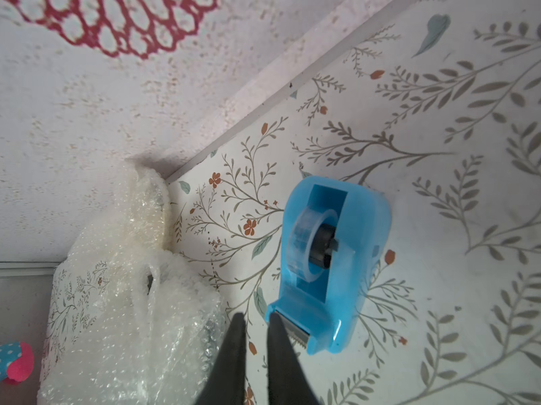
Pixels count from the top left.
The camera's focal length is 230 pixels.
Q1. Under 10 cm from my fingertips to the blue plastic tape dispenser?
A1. yep

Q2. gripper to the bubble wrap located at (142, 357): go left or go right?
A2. left

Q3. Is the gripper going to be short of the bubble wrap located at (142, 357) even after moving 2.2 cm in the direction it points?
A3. yep

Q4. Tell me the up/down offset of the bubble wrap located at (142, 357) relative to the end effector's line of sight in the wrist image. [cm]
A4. down: 9.7 cm

